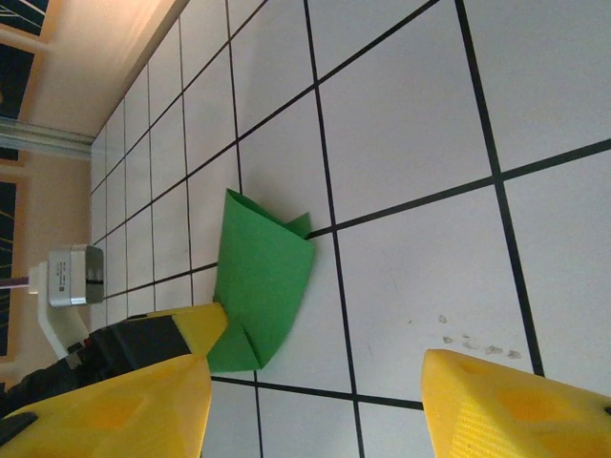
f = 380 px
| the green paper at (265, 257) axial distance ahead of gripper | 6 inches |
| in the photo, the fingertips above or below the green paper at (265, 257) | below |
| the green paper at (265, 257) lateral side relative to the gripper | left |
